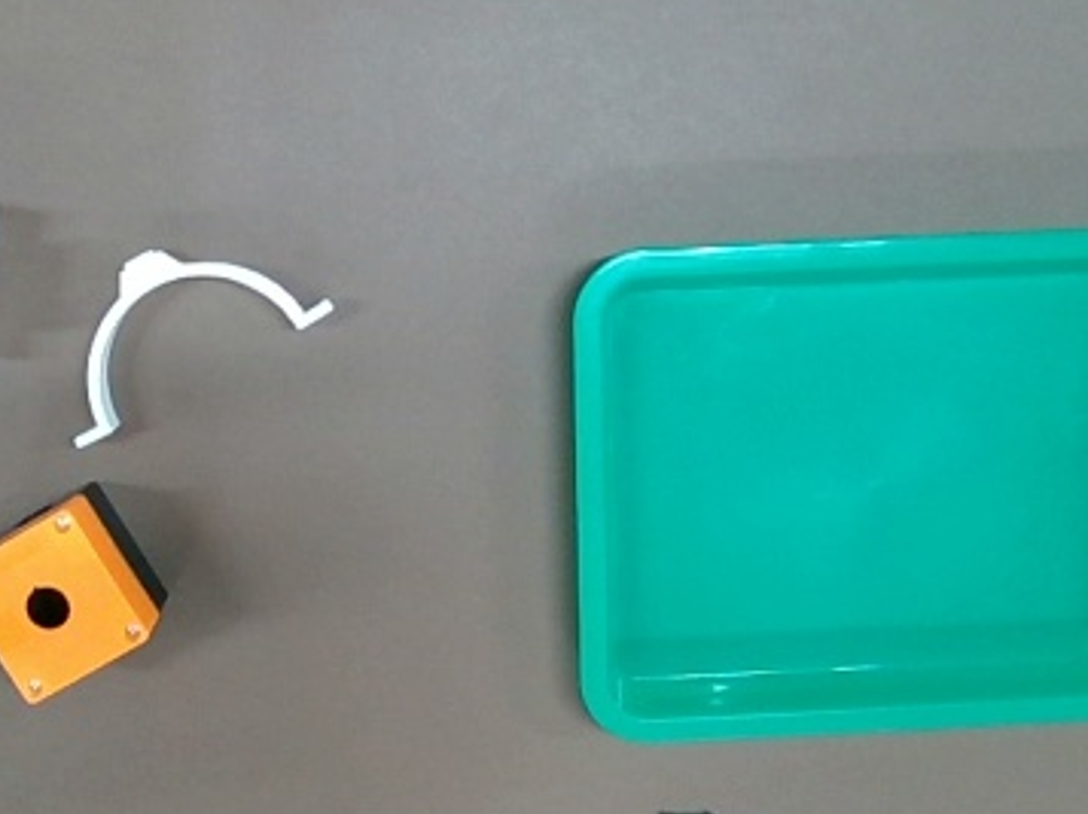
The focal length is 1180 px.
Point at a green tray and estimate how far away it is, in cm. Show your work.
Location: (891, 474)
Opposite edges: (890, 238), (911, 728)
Span in pixels = √((911 − 890)² + (728 − 238)²) = 490 px
Actual span ≈ 26.3 cm
Depth = focal length × actual span ÷ span in pixels = 1180 × 26.3 ÷ 490 = 63.3 cm
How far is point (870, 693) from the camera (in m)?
0.640
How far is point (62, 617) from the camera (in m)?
0.591
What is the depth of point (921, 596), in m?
0.649
